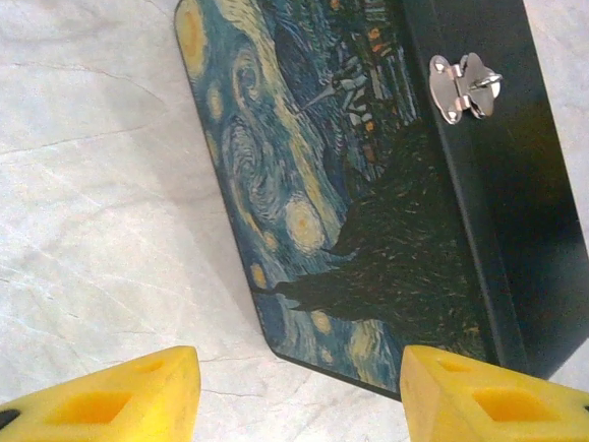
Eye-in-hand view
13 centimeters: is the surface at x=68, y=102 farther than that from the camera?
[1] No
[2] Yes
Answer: 2
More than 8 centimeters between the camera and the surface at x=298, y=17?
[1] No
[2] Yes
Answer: 2
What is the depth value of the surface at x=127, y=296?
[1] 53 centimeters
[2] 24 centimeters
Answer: 2
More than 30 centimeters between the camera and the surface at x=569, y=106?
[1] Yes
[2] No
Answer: 1
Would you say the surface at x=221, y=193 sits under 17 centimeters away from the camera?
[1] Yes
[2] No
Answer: 2
